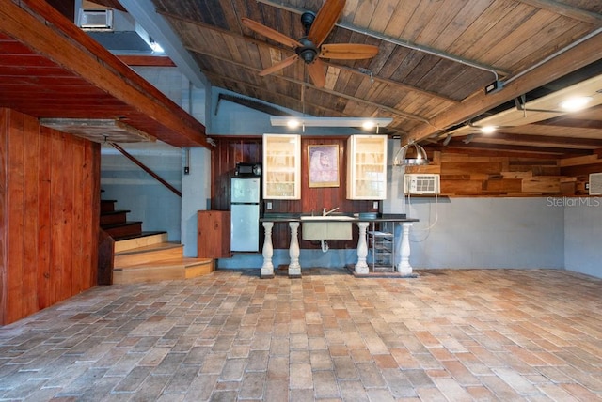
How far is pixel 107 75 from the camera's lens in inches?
85.7

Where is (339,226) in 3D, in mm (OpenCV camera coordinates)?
(625, 424, 4305)

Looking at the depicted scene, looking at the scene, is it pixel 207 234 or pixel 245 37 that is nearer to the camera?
pixel 245 37

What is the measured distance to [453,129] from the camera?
370 centimetres

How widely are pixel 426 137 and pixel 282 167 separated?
2370mm

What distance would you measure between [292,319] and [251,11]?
3.09 meters

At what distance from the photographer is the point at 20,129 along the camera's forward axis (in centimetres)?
266

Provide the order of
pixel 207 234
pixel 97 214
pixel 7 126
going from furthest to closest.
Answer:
pixel 207 234, pixel 97 214, pixel 7 126

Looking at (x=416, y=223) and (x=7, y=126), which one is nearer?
(x=7, y=126)

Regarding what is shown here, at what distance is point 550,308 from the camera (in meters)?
3.05

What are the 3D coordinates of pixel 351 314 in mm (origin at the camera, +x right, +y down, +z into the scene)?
(552, 1244, 2881)

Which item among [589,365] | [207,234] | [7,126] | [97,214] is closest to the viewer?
[589,365]

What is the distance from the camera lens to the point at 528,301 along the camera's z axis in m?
3.27

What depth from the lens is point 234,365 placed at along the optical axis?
6.49 feet

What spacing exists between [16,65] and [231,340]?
2.57 meters

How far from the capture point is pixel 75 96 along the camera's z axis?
2260mm

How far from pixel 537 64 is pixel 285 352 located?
3.06 metres

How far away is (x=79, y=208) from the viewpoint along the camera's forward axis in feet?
11.4

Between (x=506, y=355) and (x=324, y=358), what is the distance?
1.48m

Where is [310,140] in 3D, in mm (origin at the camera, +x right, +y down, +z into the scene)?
(183, -1121, 4852)

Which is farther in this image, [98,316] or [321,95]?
[321,95]

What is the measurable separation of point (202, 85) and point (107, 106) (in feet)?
7.53

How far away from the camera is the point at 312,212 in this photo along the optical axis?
4871 mm
